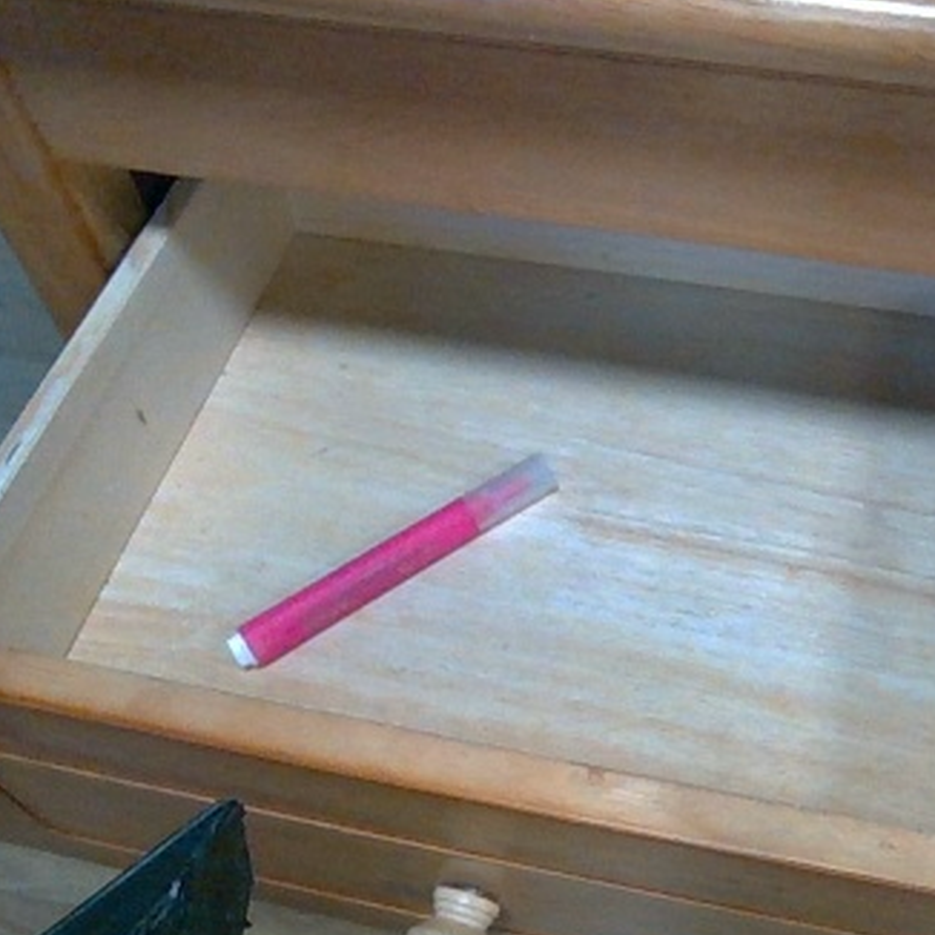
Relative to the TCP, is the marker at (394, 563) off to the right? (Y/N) N
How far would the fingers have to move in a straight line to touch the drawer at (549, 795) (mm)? roughly 155 mm
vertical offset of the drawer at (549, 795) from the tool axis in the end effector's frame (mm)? down: 98 mm
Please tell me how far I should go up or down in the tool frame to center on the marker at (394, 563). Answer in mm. down: 128 mm
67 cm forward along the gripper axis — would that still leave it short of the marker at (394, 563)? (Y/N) N
